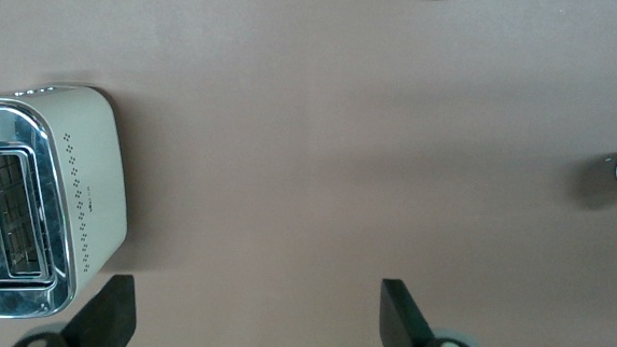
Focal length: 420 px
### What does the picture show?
A white toaster with a shiny metal top sits at the left of a plain, light surface, with two dark gripper fingers at the bottom and part of something at the right edge.

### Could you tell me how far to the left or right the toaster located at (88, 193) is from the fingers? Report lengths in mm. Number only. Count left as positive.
224

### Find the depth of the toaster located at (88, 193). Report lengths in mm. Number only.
496

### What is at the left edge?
It is a white toaster with a shiny metal top, partly out of view.

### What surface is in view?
It is a plain, smooth, greyish-beige surface.

